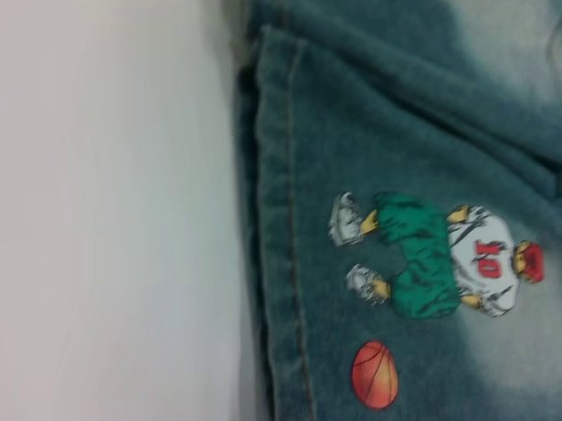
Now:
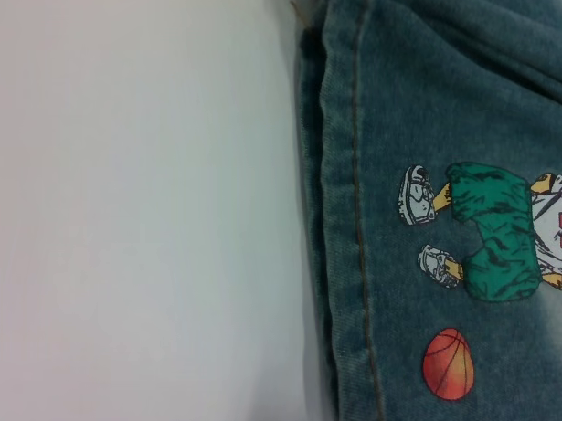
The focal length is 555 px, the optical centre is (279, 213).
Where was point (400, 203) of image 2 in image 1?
[331, 225]
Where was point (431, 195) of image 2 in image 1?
[360, 220]
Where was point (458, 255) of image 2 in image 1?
[385, 274]
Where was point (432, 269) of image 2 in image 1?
[360, 287]
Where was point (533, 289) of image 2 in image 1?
[453, 308]
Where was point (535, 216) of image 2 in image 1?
[453, 243]
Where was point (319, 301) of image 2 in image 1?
[255, 313]
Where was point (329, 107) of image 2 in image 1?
[264, 136]
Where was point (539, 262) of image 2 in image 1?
[458, 284]
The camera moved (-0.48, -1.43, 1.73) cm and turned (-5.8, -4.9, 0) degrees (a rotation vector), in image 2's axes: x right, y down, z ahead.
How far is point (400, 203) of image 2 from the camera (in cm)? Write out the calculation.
Same point in image 1: (331, 225)
Lens distortion: small
Corrected for the turn = (331, 225) rotated by (5.8, 4.9, 0) degrees = (380, 168)
Shift in y = 168 − 203 = -35 px
Pixels from centre = 168 − 213 = -45 px
Depth = (focal length × move down − pixels from centre × move ahead) / shift = (555 × (-1.43) − (-45) × 1.73) / (-35) = (-793.65 − (-77.85)) / (-35) = -715.8 / (-35) = 20.5 cm
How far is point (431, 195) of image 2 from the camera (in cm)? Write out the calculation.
Same point in image 1: (360, 220)
Lens distortion: small
Corrected for the turn = (360, 220) rotated by (5.8, 4.9, 0) degrees = (410, 163)
Shift in y = 163 − 195 = -32 px
Pixels from centre = 163 − 213 = -50 px
Depth = (focal length × move down − pixels from centre × move ahead) / shift = (555 × (-1.43) − (-50) × 1.73) / (-32) = (-793.65 − (-86.5)) / (-32) = -707.15 / (-32) = 22.1 cm
